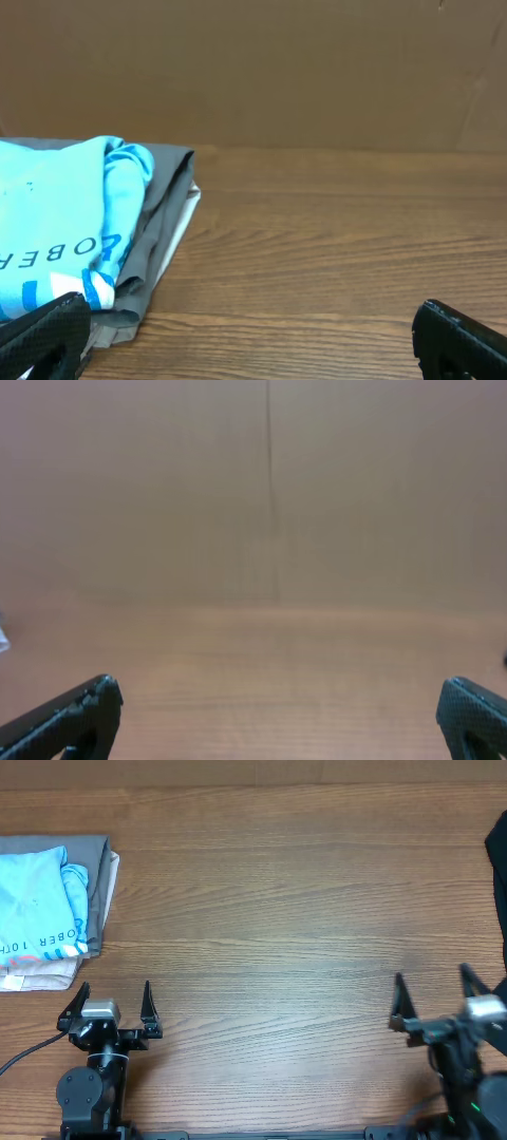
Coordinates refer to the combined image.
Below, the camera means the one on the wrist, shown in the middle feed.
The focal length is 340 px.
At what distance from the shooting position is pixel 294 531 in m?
0.61

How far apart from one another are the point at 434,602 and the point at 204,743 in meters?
0.47

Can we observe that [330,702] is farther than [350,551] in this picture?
No

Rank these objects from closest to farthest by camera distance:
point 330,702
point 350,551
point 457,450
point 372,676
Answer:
point 330,702 → point 372,676 → point 457,450 → point 350,551

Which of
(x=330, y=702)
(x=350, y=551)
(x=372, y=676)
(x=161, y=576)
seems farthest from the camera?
(x=161, y=576)

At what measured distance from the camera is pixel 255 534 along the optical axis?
63.0cm

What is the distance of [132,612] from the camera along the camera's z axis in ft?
2.31

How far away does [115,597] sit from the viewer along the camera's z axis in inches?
29.70

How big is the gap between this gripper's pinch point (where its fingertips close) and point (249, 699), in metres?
0.37

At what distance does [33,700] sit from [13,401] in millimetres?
509

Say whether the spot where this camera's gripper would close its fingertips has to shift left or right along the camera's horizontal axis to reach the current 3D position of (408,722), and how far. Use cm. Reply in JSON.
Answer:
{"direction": "right", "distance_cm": 17.1}

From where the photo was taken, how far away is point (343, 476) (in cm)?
55.8

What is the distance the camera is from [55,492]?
68.2 centimetres

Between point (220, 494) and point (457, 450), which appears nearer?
point (457, 450)

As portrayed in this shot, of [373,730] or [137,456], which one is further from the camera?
[137,456]

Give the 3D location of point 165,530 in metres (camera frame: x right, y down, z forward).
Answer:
(-0.166, -0.075, 0.664)

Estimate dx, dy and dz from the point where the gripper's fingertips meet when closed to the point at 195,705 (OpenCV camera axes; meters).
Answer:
(-0.080, 0.138, 0.346)

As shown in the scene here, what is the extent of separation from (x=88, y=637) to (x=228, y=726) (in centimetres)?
34.7

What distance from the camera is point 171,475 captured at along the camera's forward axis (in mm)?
619

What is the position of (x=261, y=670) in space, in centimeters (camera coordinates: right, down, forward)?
(1.2, 14.5, 49.5)

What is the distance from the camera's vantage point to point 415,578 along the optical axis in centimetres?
59.6

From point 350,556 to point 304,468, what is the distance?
0.17 metres

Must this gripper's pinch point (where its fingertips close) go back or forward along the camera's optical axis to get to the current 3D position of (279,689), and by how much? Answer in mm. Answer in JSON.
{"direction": "forward", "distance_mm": 361}

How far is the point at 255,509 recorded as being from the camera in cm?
61.1

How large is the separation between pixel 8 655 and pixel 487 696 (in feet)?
2.30

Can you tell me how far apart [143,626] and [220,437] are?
36.4cm

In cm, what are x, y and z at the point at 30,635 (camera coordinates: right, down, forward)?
(-40.6, 11.8, 65.3)
